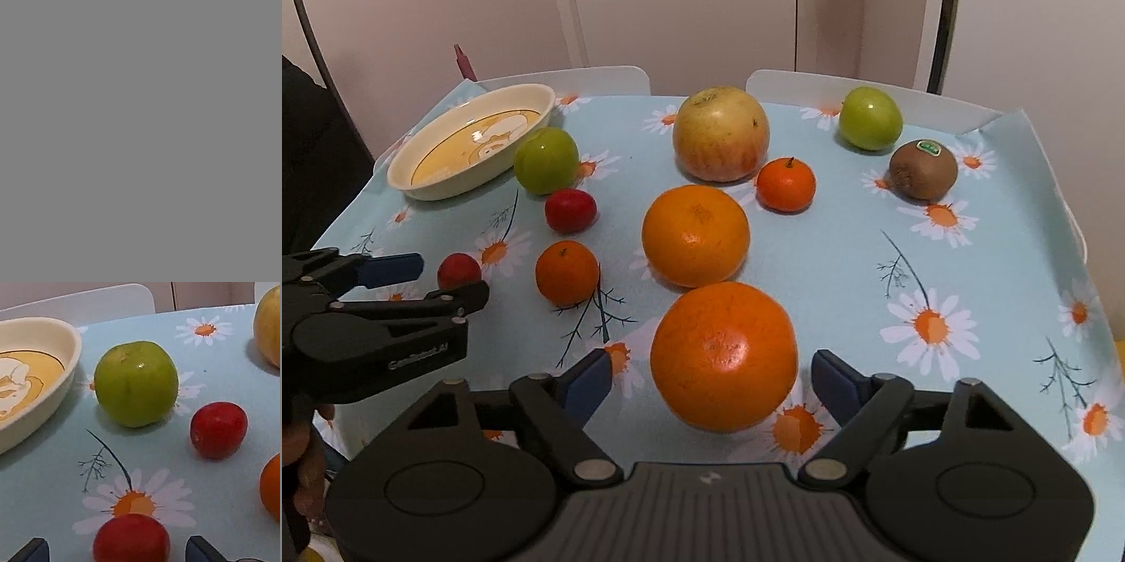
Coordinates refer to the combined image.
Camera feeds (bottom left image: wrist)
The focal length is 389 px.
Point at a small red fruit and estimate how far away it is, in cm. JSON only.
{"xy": [131, 548], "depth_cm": 15.7}
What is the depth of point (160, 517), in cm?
19.6
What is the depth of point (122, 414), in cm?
23.1
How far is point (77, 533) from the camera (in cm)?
19.7
